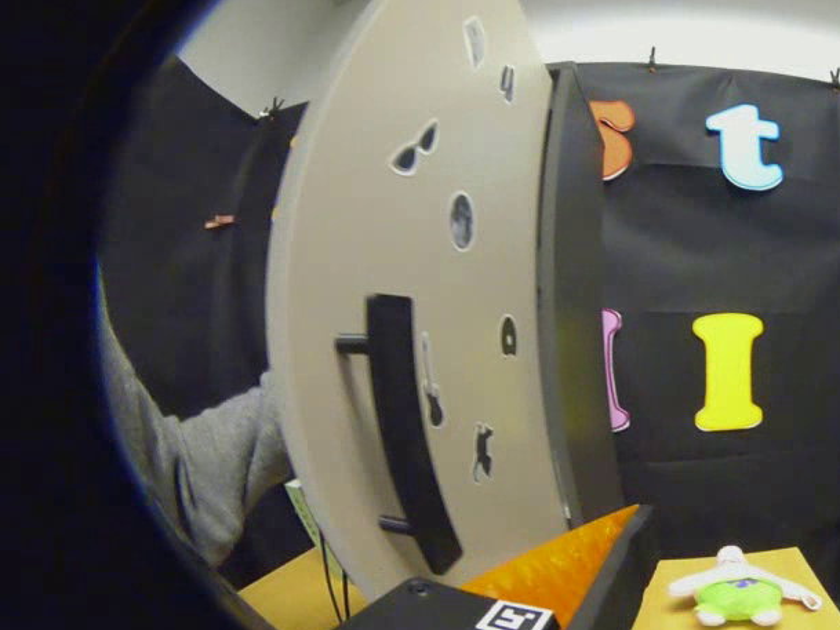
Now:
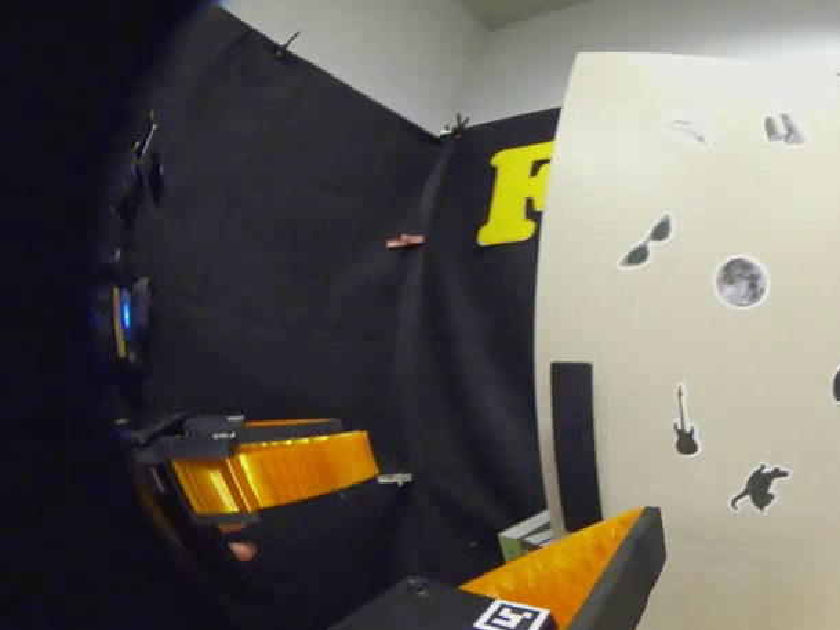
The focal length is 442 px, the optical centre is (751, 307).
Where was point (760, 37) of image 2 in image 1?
[550, 17]
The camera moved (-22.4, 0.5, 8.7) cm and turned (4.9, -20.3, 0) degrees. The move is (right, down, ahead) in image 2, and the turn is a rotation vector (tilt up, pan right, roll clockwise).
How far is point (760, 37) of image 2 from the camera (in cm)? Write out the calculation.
Match in image 1: (550, 17)
Lens distortion: too large to triangulate
Estimated depth ≈ 96.5 cm
